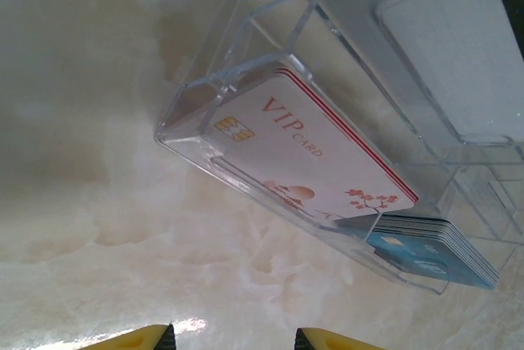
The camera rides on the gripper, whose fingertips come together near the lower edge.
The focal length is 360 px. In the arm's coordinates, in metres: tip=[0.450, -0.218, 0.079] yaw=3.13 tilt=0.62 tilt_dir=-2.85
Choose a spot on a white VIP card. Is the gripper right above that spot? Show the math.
White VIP card: pixel (277, 133)
Going straight down, the gripper lands at: (150, 264)
Gap right in the image ≈ 0.029 m
Gap up in the image ≈ 0.052 m
Image right, in the arm's axes = (cos(yaw), sin(yaw)) = (cos(3.13), sin(3.13)) = (-1.000, 0.012)
Image up, in the arm's axes = (-sin(yaw), cos(yaw)) = (-0.012, -1.000)
Move = gap right × image right + gap up × image up = 0.029 × (-1.000, 0.012) + 0.052 × (-0.012, -1.000) = (-0.030, -0.052) m
New position = tip + move = (0.450, -0.218) + (-0.030, -0.052) = (0.420, -0.270) m
Length of the move = √((-0.030)² + (-0.052)²) = 0.060 m
Lined up (within 0.02 m)? 0.060 ≥ 0.02, so no
